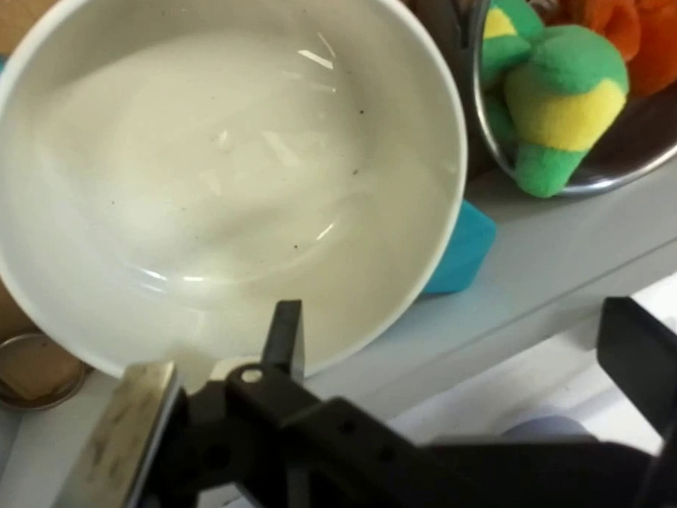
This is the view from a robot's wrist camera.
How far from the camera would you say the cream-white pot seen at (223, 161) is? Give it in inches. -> 7.7 inches
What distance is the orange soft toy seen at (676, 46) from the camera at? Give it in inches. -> 7.2 inches
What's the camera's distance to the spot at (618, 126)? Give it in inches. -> 8.1 inches
